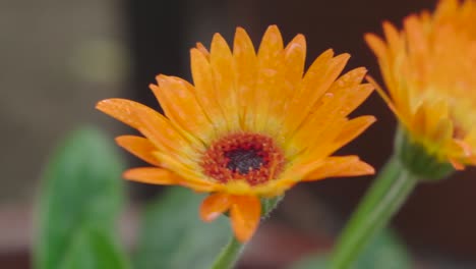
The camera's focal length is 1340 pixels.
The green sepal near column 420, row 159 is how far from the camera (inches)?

Approximately 15.3 inches

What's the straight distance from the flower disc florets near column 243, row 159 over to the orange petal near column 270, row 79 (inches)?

Approximately 1.6 inches

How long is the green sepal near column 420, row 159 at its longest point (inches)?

Approximately 0.7 inches

